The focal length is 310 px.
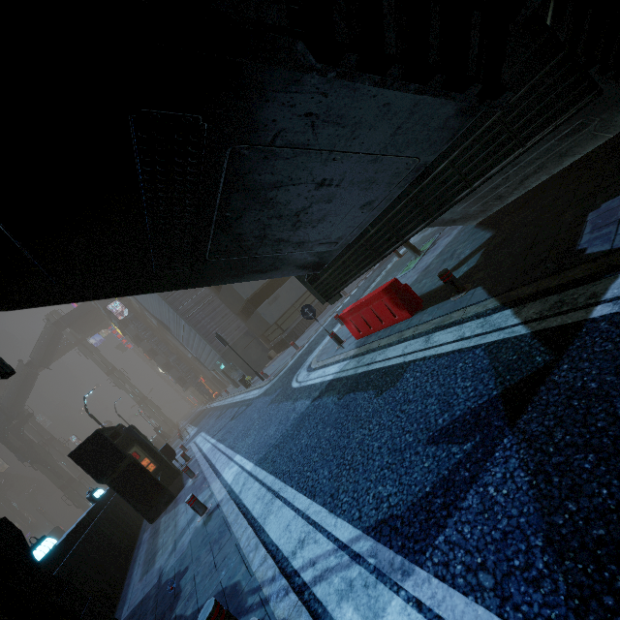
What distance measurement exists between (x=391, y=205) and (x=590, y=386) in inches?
123

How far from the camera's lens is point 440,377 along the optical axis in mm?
4406

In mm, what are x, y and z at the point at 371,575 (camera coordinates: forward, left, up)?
(2770, -550, -2376)

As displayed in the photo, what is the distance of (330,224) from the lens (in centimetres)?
461

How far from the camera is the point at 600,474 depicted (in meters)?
2.05

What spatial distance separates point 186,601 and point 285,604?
114 inches

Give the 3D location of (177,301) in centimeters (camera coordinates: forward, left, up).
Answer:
(2339, 998, 62)

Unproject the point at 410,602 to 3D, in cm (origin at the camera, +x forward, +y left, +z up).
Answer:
(234, -76, -221)

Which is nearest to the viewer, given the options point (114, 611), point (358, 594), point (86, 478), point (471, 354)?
point (358, 594)

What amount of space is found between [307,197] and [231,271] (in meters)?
2.14

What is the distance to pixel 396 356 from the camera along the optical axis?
20.3 feet

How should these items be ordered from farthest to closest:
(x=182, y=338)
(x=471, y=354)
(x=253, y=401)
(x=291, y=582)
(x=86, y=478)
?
(x=86, y=478) > (x=182, y=338) > (x=253, y=401) > (x=471, y=354) > (x=291, y=582)

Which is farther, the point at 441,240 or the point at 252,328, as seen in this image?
the point at 252,328

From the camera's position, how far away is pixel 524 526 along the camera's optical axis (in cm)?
215

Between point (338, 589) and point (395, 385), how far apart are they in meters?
2.95

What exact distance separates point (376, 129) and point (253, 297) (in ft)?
67.6

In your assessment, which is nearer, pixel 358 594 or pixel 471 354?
pixel 358 594

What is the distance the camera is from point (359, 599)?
8.79 feet

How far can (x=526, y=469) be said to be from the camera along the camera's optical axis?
8.05ft

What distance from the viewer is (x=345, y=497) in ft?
12.9

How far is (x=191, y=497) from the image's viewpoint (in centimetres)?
749

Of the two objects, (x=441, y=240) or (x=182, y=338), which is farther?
(x=182, y=338)

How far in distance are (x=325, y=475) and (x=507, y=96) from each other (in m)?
5.07
